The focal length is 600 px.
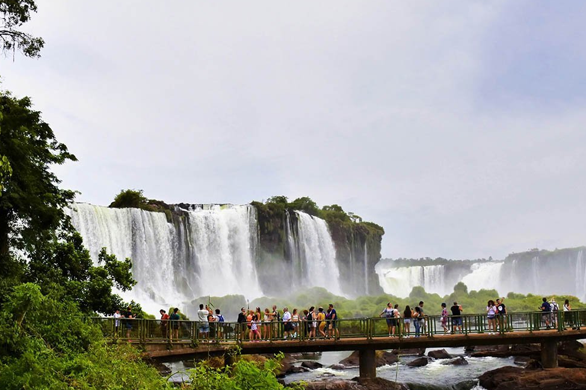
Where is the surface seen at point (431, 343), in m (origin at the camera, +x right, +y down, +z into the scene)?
(4.85, 5.20, 20.97)

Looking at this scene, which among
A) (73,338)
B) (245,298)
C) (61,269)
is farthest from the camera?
(245,298)

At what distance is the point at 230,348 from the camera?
1118 centimetres

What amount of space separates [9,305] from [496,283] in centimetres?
7289

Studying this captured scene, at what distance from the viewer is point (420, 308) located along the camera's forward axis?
22864mm

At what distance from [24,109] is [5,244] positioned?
15.3 ft

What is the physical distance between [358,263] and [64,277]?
53.7m

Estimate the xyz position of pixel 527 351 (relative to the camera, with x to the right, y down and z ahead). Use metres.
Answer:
(10.79, 7.21, 27.72)

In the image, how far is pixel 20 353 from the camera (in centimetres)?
1372

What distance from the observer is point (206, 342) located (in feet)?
63.5

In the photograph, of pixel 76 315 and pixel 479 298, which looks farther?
pixel 479 298

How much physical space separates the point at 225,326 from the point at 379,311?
33354 mm

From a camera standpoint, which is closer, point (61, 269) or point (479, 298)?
point (61, 269)

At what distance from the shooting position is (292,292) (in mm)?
58706

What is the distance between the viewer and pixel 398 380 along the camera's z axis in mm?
22740

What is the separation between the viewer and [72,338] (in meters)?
14.8

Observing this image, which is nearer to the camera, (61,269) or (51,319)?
(51,319)

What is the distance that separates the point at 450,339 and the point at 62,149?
16548mm

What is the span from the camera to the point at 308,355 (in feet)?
106

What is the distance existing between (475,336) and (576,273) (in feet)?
210

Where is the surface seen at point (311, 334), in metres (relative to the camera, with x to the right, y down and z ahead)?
(0.63, 4.83, 20.66)

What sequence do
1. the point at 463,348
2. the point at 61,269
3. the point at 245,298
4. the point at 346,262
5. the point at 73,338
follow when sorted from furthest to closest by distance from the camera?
the point at 346,262
the point at 245,298
the point at 463,348
the point at 61,269
the point at 73,338

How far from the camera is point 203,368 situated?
27.1 ft
